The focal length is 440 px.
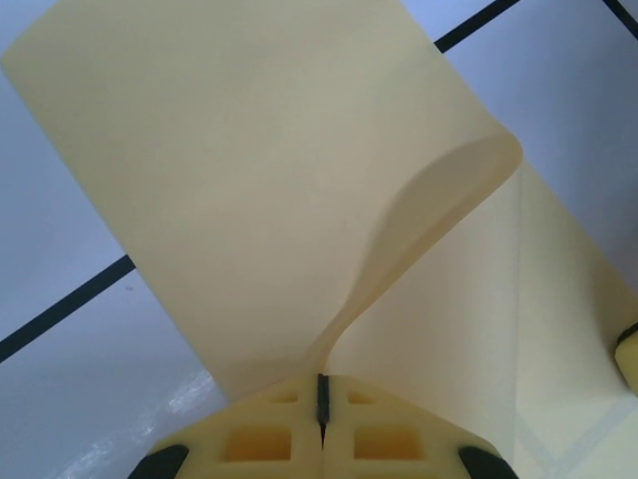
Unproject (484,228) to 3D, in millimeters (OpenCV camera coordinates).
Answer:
(42, -3, 111)

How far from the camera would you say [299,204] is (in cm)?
10.7

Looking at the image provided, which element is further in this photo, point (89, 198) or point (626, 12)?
point (626, 12)

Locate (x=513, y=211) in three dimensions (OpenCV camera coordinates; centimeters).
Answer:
(5.0, -0.7, 11.2)

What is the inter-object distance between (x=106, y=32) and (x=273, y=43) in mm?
42

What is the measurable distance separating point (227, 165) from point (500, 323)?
3.04 inches

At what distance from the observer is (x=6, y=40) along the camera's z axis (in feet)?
0.349

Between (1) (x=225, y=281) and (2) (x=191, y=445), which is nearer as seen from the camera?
(2) (x=191, y=445)

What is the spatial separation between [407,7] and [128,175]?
8.6cm

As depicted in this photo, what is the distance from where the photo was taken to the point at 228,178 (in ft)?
0.349

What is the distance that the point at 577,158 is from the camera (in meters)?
0.116

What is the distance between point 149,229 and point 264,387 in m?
0.045

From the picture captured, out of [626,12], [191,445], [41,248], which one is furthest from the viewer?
[626,12]

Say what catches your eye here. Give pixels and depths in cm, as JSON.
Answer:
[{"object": "sheet", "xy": [254, 170], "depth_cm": 10.7}]

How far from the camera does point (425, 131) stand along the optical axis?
113 millimetres

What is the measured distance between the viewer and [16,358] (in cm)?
9.5

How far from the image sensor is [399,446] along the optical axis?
71 millimetres

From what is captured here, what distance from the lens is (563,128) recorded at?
0.117 meters
